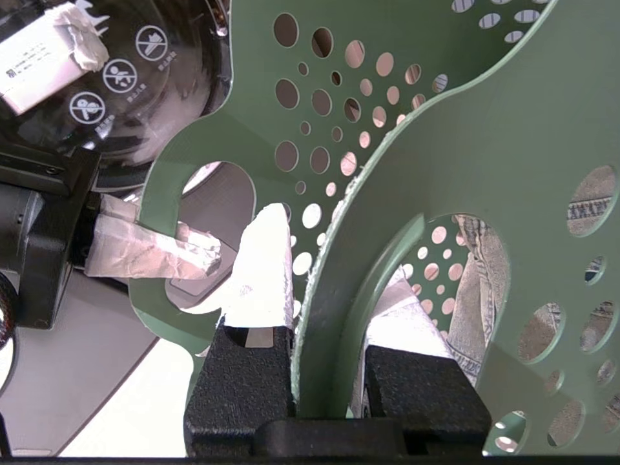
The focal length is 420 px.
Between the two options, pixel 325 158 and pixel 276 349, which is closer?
pixel 276 349

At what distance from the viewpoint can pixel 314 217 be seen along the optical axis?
0.266 metres

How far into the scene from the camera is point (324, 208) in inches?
10.54

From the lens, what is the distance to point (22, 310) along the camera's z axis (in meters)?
0.186

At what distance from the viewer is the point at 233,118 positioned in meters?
0.232

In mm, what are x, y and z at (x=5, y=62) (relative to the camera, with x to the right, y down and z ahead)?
(-131, -73, 164)

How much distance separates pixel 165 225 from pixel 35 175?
7.1 centimetres

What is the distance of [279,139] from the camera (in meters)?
0.245

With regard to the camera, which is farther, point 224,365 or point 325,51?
point 325,51

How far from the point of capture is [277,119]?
241mm

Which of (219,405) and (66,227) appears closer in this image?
(219,405)

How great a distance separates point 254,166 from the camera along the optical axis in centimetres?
24.2

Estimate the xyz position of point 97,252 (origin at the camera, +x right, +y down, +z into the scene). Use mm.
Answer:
(-114, 10, 210)

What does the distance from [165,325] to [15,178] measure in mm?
123

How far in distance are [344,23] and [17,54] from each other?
0.166 metres

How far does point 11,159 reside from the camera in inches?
7.35

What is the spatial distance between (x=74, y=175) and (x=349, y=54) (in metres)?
0.168
